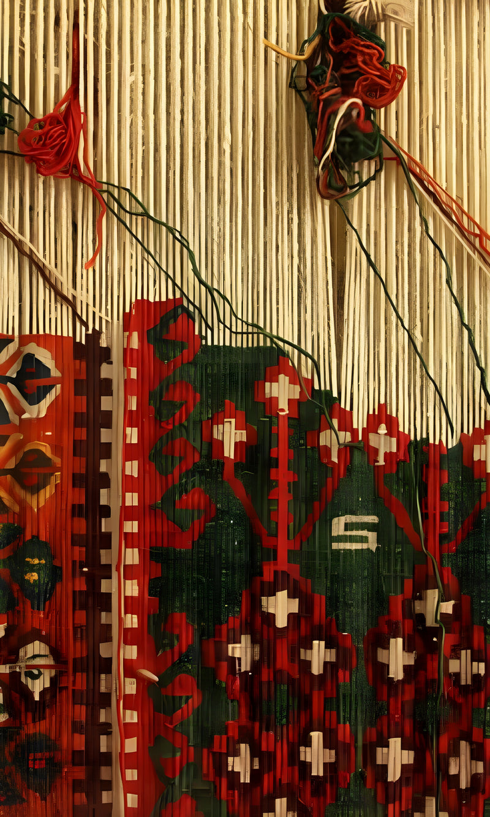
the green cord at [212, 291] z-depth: 0.56 m
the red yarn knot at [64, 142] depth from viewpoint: 0.54 m
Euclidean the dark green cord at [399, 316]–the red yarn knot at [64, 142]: 0.33 m
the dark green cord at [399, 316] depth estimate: 0.57 m
